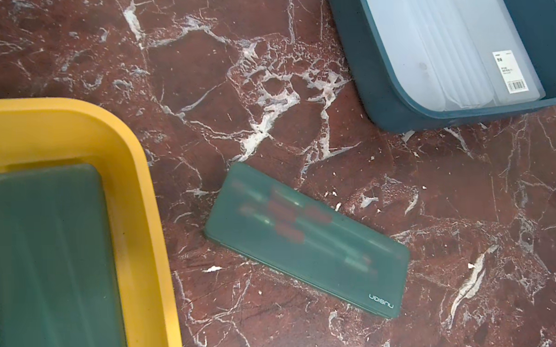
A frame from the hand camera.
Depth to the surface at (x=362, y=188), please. 13.7 inches
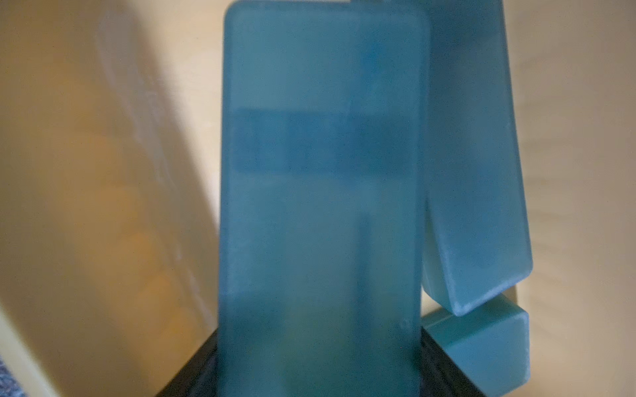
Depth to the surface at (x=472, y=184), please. 5.0 inches
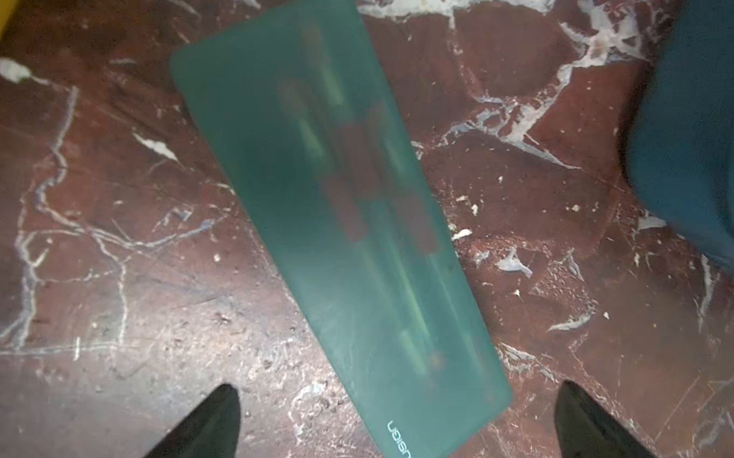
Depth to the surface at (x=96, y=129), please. 5.6 inches
